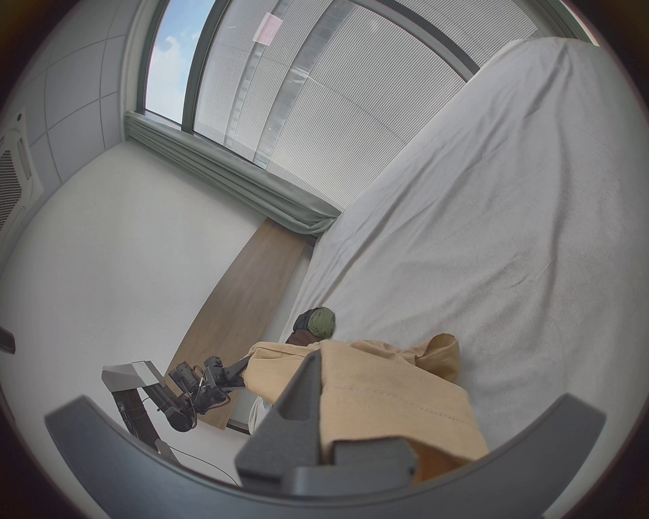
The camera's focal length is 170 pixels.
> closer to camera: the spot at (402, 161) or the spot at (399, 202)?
The spot at (399, 202)
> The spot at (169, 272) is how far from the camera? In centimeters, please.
87.0 centimetres
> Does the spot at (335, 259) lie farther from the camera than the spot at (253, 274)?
No
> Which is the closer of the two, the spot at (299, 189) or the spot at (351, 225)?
The spot at (351, 225)
